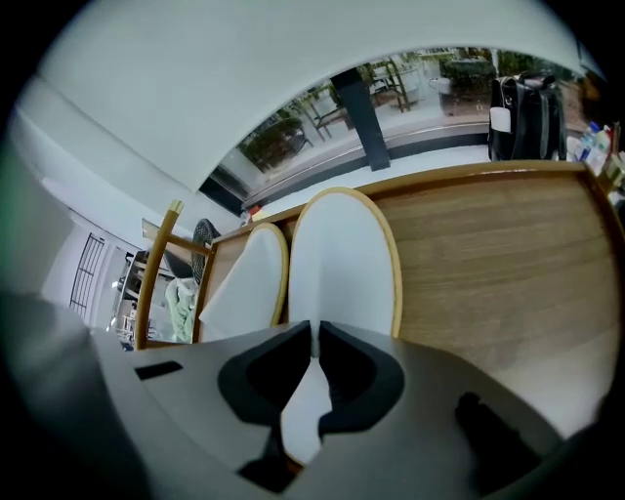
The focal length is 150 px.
Operator: Give me the depth of the surface at (212,196). (Unit: centimeters) Reply in plain English.
Robot: 81.8 centimeters or so.
Operator: Give me the depth of the surface at (443,270). (Unit: centimeters) Reply in plain English.
Robot: 9.3 centimeters or so.
Operator: Give me the depth of the surface at (312,236). (Unit: centimeters) Reply in plain English.
Robot: 14.4 centimeters or so.
Operator: Give me the depth of the surface at (428,178). (Unit: centimeters) Reply in plain English.
Robot: 11.2 centimeters or so.
Operator: Give me the depth of the surface at (434,161). (Unit: centimeters) Reply in plain English.
Robot: 41.1 centimeters or so.
Operator: Give me the depth of the surface at (232,229). (Unit: centimeters) Reply in plain English.
Robot: 96.5 centimeters or so.
Operator: At what distance from the camera does the surface at (313,123) appear? (Unit: centimeters) Reply in plain English.
Robot: The depth is 59.8 centimeters.
Operator: What's the spatial distance between the surface at (313,123) and the surface at (232,229)? (Unit: centimeters) Reply in plain English.
Robot: 83.4 centimeters or so.
